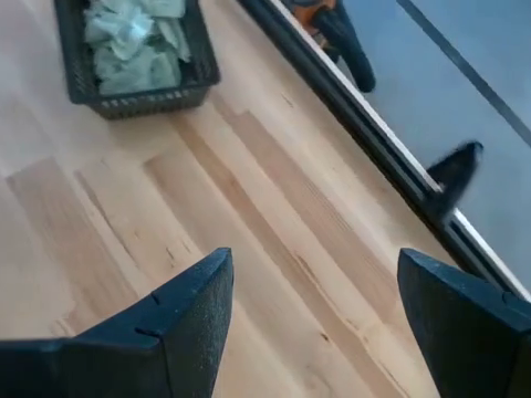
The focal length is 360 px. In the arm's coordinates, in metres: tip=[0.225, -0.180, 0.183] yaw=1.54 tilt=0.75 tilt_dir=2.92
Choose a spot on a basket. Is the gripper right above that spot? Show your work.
Basket: pixel (164, 100)
Spot straight below the gripper: (257, 311)
Offset right in the picture ≈ -0.086 m
Offset up in the picture ≈ 0.160 m
Picture right, in the arm's axes = (cos(yaw), sin(yaw)) = (cos(1.54), sin(1.54)) = (0.031, 1.000)
Picture up, in the arm's axes = (-sin(yaw), cos(yaw)) = (-1.000, 0.031)
Move = offset right × picture right + offset up × picture up = -0.086 × (0.031, 1.000) + 0.160 × (-1.000, 0.031) = (-0.163, -0.081) m
New position = tip + move = (0.225, -0.180) + (-0.163, -0.081) = (0.062, -0.261) m
Distance to move = √((-0.163)² + (-0.081)²) = 0.182 m
Lined up (within 0.02 m)? 0.182 ≥ 0.02, so no
